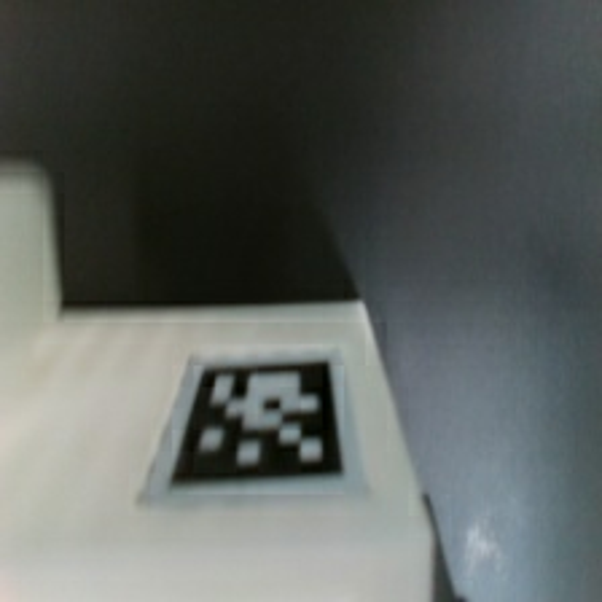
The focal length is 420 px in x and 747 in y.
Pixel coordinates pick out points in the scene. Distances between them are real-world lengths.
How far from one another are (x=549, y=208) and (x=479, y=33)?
2.3 centimetres

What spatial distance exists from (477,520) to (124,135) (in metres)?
0.08

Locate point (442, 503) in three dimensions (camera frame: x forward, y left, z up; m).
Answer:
(0.089, -0.029, -0.024)

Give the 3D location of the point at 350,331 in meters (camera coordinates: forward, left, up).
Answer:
(0.079, -0.008, -0.004)

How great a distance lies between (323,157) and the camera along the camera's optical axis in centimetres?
7.7

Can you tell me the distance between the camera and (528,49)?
74 millimetres

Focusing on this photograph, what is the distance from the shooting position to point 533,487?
88 mm

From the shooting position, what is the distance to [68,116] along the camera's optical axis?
0.250ft

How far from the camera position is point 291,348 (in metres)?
0.08

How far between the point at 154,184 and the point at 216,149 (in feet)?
0.04

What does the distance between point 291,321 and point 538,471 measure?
5.4 centimetres

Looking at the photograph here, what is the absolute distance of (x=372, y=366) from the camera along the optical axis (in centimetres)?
7.1

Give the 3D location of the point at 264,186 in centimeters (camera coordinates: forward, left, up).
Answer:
(7.8, 0.7, 1.1)

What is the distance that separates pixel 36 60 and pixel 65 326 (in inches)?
1.10

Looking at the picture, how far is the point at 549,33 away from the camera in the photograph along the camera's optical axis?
0.243 ft

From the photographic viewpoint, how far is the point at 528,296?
0.08 metres

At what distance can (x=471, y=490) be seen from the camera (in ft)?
0.29

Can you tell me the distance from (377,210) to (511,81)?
26 millimetres
